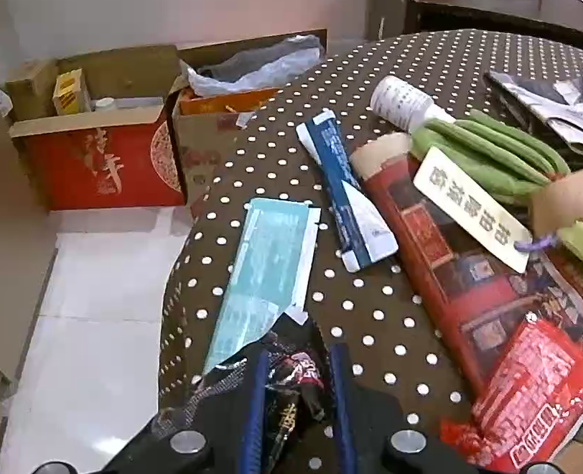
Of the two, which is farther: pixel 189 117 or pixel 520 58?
pixel 189 117

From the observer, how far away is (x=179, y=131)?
38.03 inches

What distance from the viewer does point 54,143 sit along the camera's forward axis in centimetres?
104.2

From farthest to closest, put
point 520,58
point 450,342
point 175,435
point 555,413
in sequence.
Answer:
point 520,58 → point 450,342 → point 555,413 → point 175,435

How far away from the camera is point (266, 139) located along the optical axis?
0.239 metres

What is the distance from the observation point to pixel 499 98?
0.267 metres

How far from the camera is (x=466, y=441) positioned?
11.2 cm

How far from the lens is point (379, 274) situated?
0.173 meters

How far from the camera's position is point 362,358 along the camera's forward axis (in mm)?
147

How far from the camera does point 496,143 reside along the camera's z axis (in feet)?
0.576

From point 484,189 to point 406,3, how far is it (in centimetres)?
63.4

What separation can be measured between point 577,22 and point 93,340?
1262 mm

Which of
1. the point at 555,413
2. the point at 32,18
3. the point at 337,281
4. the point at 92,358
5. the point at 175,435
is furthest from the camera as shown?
the point at 32,18

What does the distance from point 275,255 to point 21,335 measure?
967mm

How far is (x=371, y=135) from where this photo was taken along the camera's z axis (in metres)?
0.242

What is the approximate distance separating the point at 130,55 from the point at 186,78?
0.230 metres

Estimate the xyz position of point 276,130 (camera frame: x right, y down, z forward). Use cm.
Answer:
(-0.8, -6.0, 24.5)

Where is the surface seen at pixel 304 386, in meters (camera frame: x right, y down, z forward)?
(0.003, 0.040, 0.116)

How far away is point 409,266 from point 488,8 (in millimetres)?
719

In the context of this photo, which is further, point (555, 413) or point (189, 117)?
point (189, 117)

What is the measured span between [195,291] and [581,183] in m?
0.158

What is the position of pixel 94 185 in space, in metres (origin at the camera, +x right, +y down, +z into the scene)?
(-0.558, -0.148, 1.168)
